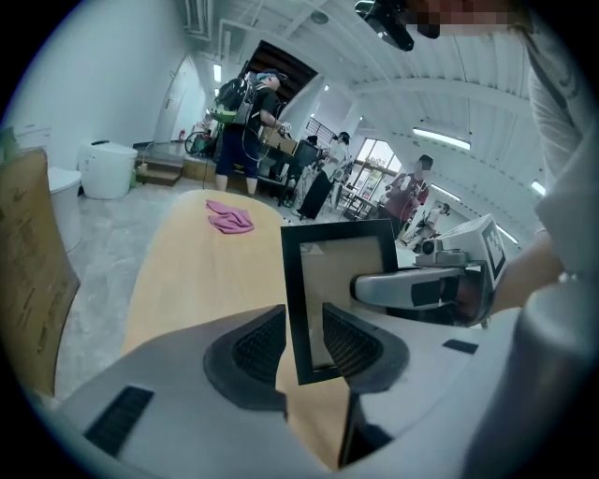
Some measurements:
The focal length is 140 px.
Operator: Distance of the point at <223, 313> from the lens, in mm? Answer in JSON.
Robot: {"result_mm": 214}
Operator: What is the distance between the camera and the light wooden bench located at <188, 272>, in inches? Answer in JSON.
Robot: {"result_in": 9.6}
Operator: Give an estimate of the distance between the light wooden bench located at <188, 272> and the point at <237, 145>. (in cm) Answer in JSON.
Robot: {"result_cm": 135.1}
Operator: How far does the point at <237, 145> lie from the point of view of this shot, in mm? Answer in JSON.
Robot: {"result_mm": 1133}
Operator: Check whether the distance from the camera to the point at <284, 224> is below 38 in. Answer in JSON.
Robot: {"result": true}
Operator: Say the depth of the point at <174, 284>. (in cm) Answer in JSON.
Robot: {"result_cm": 20.5}
